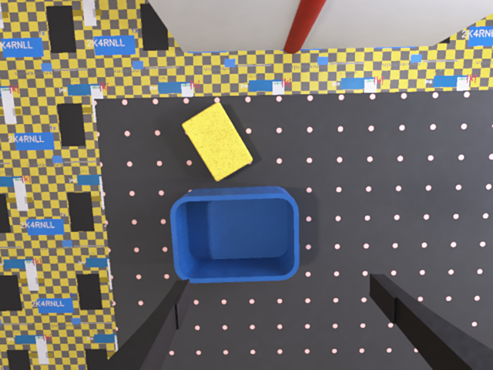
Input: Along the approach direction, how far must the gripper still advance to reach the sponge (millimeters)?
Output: 305 millimetres
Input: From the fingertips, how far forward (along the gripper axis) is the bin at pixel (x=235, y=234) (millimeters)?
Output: 333 millimetres
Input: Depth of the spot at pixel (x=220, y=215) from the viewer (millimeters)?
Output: 449 millimetres
